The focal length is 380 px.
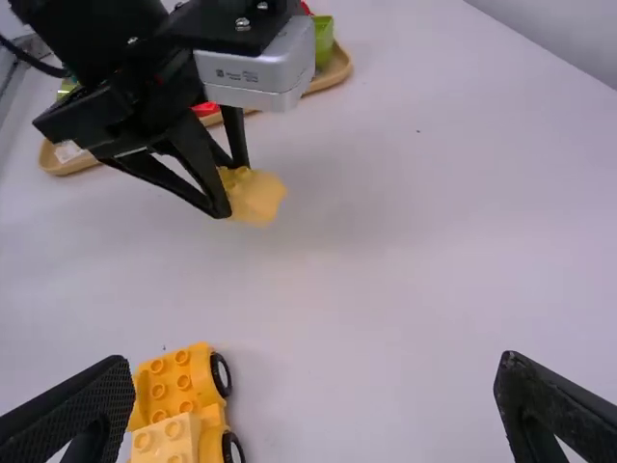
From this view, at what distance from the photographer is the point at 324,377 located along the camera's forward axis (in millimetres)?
232

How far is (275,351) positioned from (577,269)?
0.206 m

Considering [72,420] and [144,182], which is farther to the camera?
[144,182]

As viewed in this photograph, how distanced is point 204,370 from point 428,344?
135 mm

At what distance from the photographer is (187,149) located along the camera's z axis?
187 mm

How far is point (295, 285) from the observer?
27.7 centimetres

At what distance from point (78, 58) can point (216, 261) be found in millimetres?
172

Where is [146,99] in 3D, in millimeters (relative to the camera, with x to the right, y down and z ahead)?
(-72, -60, 165)

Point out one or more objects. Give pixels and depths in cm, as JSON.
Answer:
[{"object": "paler block", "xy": [166, 441], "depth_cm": 18.7}]

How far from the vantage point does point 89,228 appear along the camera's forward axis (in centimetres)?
35.9

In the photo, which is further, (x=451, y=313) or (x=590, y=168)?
(x=590, y=168)

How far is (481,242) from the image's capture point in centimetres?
27.2

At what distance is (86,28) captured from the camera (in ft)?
0.521

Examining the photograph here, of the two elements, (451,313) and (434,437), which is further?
(451,313)

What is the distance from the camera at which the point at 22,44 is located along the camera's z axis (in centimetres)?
63.4

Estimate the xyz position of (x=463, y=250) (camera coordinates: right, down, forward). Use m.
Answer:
(0.110, 0.010, 0.271)

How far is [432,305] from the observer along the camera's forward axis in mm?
249

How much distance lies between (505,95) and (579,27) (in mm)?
116
